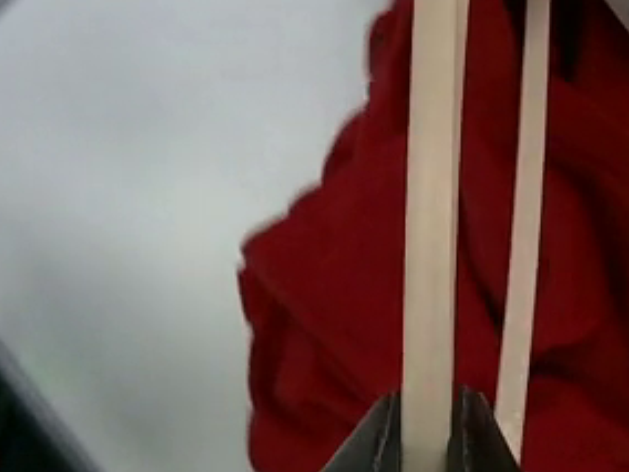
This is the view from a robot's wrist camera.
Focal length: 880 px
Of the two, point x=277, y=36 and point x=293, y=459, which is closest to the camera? Point x=293, y=459.
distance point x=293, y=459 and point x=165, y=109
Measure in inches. 10.2 inches.
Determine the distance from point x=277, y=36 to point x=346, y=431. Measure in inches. 10.4 inches.
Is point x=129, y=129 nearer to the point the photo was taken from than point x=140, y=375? No.
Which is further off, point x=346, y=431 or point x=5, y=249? Point x=5, y=249.
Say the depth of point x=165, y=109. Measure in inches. 21.9 inches.
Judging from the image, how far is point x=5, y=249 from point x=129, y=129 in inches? 4.1 inches.
